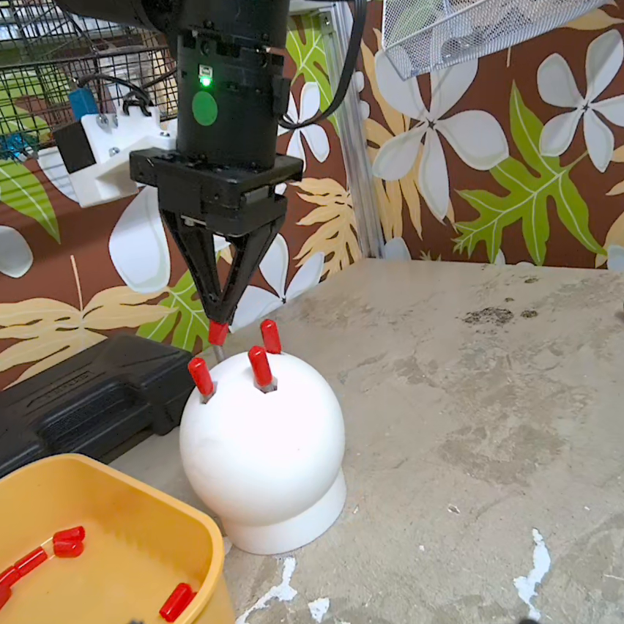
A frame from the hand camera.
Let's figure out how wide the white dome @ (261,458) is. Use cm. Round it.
Approximately 11 cm
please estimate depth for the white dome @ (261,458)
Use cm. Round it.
Approximately 30 cm
